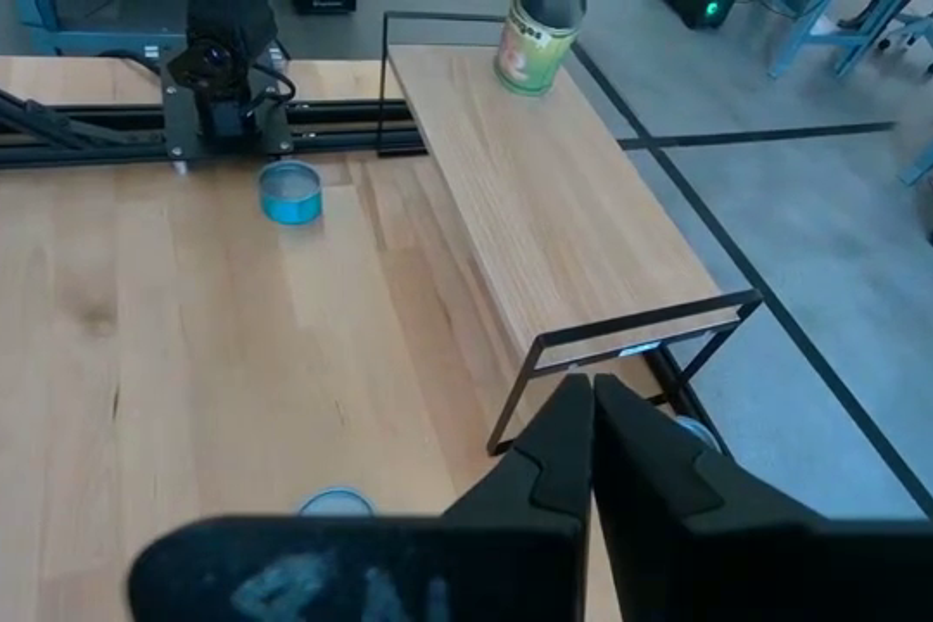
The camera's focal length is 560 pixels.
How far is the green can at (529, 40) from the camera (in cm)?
57.8
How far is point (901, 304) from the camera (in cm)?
223.3
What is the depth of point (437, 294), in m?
0.59
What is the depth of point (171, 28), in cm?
169.0
